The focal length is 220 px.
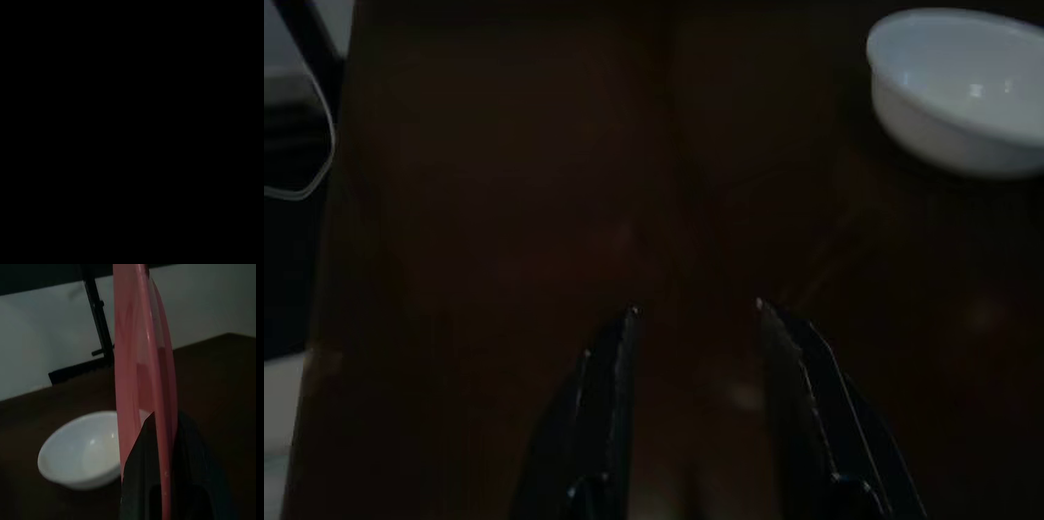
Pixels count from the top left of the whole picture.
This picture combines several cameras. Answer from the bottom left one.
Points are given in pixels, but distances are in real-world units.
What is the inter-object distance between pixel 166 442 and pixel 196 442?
1.2cm

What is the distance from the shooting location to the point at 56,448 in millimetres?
328

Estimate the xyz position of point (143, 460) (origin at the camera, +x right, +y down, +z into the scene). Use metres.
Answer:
(0.005, 0.022, 0.071)

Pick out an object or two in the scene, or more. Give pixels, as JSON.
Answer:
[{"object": "plate", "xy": [140, 371]}]

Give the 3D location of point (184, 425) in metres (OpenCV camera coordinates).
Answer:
(0.022, 0.013, 0.082)

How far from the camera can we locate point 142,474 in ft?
0.221

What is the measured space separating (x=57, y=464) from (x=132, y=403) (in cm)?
18.9

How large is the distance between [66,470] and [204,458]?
10.82 inches

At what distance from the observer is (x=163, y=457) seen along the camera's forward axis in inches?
2.69

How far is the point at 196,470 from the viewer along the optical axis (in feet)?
0.215

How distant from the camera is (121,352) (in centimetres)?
19.2

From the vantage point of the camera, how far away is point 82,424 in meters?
0.369

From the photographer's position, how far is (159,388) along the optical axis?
0.067m

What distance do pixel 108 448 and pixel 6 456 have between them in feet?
0.641

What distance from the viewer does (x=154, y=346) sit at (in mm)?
66
